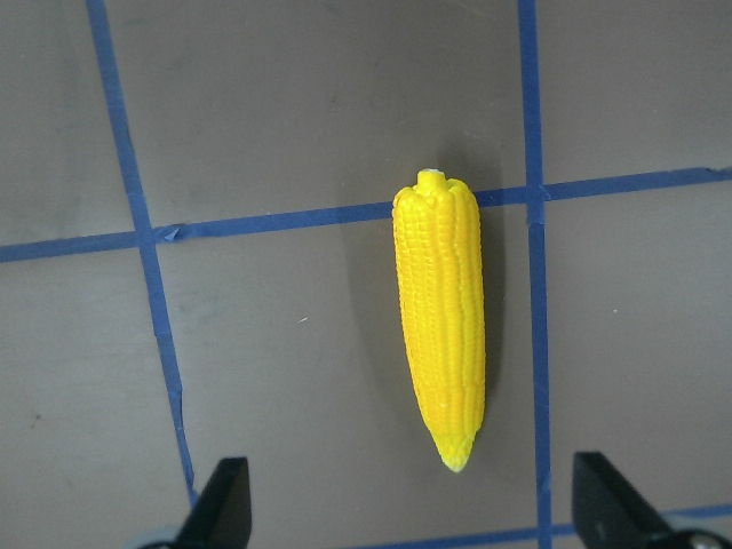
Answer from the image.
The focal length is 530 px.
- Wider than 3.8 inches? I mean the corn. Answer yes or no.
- No.
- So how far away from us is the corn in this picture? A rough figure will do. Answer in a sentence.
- The corn is at a depth of 11 inches.
